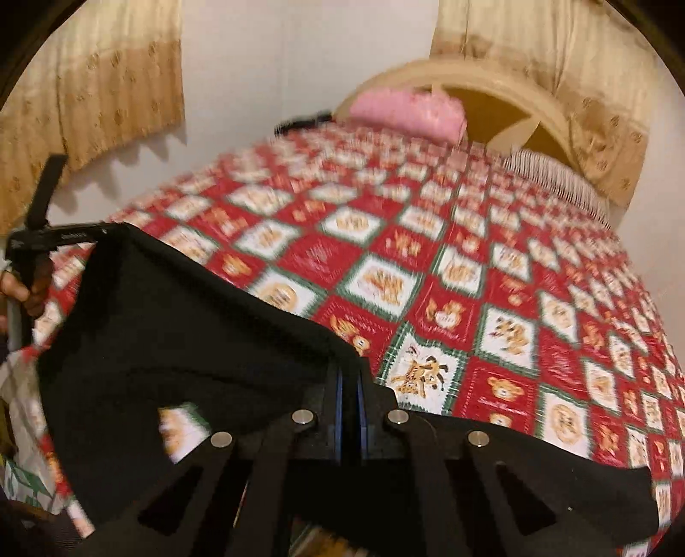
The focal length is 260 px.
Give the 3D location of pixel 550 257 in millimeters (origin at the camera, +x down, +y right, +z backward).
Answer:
(-80, 436, -432)

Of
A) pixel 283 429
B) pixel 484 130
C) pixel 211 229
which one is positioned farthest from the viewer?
pixel 484 130

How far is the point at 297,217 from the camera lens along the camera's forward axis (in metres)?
0.42

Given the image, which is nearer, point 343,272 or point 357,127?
point 343,272

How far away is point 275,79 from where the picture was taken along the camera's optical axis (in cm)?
143.1

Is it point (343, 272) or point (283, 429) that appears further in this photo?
point (343, 272)

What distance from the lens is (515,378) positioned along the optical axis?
0.24 metres

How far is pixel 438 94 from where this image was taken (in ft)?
3.70

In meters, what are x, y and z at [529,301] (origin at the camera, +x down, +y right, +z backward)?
(0.010, 0.277, -0.326)

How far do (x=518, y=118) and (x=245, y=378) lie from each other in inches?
66.36

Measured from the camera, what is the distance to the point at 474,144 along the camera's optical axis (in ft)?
3.90

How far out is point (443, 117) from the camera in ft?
3.25

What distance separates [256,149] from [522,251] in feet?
2.81

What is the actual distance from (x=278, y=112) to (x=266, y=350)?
2092mm

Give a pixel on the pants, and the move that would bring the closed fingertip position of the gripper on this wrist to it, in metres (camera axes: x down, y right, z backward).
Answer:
(180,334), offset (0.005, -0.175, -0.108)

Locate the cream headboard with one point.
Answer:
[492, 82]

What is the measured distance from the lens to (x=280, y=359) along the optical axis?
0.736 ft

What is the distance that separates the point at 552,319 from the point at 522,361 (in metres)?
0.12

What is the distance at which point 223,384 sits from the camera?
0.683 ft
